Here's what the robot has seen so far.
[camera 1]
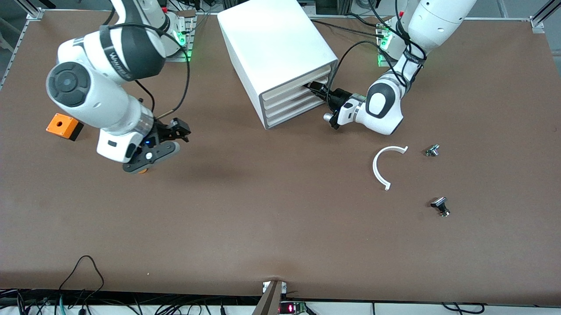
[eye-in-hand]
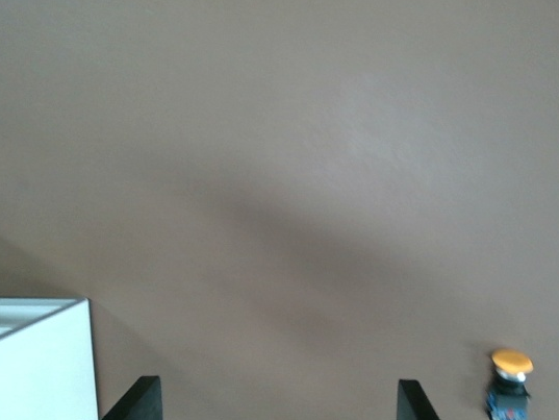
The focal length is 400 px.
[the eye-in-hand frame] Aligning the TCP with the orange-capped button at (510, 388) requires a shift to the right.
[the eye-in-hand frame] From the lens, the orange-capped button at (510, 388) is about forty-three centimetres away.
